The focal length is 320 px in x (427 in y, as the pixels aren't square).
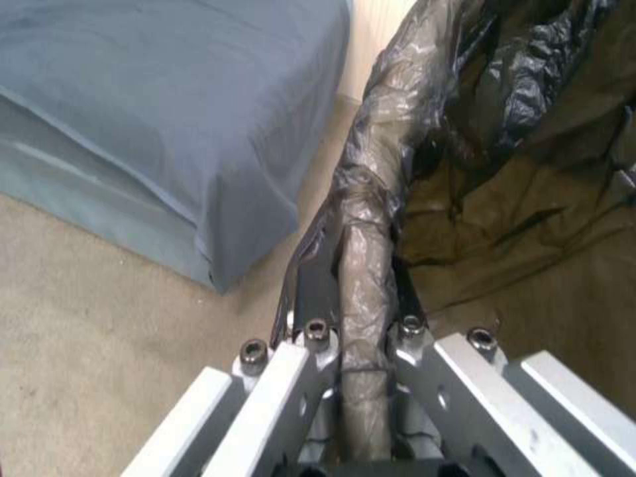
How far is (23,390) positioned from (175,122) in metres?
0.432

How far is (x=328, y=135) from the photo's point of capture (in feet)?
3.492

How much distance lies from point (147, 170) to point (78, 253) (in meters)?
0.377

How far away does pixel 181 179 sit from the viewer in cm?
44.4

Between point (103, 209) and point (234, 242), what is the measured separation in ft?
1.061

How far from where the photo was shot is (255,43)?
0.654 meters

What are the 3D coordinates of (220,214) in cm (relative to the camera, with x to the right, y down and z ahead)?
(-13.6, -2.9, 45.8)

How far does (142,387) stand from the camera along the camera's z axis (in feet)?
1.861

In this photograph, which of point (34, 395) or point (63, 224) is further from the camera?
point (63, 224)

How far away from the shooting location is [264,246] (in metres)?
0.574

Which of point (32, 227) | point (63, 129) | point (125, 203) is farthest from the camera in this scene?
point (32, 227)

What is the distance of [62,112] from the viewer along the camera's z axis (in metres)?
0.474

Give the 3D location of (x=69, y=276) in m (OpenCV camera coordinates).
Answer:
(-0.510, 0.053, 0.664)

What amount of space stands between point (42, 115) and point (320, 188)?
60.3 centimetres

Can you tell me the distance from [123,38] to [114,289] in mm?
366

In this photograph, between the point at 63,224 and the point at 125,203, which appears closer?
the point at 125,203

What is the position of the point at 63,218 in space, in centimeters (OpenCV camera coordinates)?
(-56.8, -4.1, 72.1)

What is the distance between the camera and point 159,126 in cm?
45.2

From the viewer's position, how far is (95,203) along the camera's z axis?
62.9 cm

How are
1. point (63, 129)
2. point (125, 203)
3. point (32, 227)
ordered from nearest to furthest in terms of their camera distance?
point (63, 129) < point (125, 203) < point (32, 227)

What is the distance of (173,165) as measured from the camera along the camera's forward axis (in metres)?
0.444
